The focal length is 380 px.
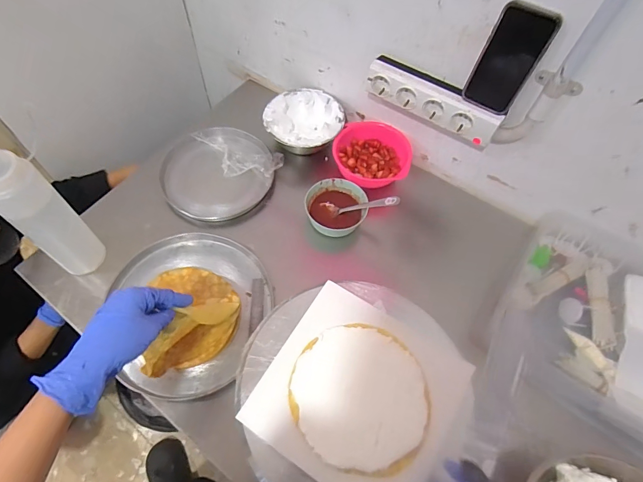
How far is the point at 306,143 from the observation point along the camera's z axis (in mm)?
759

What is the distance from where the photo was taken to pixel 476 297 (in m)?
0.683

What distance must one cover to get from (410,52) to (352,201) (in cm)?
27.5

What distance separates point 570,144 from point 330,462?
576 millimetres

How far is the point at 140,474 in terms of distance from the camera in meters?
1.124

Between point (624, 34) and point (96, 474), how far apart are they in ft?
5.255

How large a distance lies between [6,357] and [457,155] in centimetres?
103.2

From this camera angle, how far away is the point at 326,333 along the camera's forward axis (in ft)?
1.628

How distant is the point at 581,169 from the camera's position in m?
0.635

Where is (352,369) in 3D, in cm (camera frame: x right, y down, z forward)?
(3.7, 15.9, 47.4)

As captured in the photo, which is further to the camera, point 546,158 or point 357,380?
point 546,158

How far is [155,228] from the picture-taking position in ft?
2.315

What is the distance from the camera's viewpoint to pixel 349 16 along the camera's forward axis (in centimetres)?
67.4

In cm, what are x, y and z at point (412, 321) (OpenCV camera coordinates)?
(12.2, 10.9, 52.9)

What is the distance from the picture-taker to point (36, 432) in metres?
0.301

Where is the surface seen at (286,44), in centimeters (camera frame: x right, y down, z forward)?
(-7.8, -42.0, 80.8)

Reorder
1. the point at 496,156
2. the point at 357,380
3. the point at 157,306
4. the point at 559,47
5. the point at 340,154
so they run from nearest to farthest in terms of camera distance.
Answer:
the point at 157,306
the point at 357,380
the point at 559,47
the point at 496,156
the point at 340,154

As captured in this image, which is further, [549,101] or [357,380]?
[549,101]

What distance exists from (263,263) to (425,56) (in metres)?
0.450

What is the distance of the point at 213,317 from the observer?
0.530 meters

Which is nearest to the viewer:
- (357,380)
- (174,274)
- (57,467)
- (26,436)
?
(26,436)

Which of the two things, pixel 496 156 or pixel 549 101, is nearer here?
pixel 549 101

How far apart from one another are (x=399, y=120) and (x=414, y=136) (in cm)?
4.3
